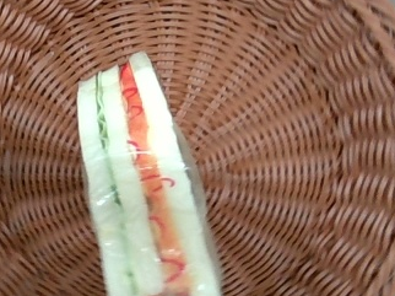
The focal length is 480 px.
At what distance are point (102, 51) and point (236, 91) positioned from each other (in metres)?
0.085

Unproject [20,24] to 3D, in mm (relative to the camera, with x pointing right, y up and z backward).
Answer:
(-100, 70, -267)

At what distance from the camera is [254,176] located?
0.310 meters

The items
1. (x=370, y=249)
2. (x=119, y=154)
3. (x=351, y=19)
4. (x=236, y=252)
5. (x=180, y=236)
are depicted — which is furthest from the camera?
(x=236, y=252)

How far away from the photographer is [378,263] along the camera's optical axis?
11.21 inches

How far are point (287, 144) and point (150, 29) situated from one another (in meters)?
0.109

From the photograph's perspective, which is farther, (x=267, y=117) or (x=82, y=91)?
(x=267, y=117)

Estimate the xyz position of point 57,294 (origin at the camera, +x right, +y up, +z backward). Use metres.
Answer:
(-0.097, -0.101, -0.312)

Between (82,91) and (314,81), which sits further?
(314,81)

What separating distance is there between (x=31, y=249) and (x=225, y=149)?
147 millimetres

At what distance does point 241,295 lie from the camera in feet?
1.054

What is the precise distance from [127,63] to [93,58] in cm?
3.4

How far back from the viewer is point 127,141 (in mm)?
238

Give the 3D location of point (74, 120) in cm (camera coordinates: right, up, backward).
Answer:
(-7.6, 1.7, -29.1)

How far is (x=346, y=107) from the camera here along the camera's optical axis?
0.302m

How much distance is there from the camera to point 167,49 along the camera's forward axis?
295mm

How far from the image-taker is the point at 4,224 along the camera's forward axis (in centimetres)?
30.2

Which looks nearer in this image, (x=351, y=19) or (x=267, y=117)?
(x=351, y=19)

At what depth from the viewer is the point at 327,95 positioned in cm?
31.0

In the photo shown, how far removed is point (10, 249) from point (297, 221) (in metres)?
0.191

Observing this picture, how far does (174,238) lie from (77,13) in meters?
0.158

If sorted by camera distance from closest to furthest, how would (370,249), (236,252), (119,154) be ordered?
(119,154)
(370,249)
(236,252)

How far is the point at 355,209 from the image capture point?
303mm
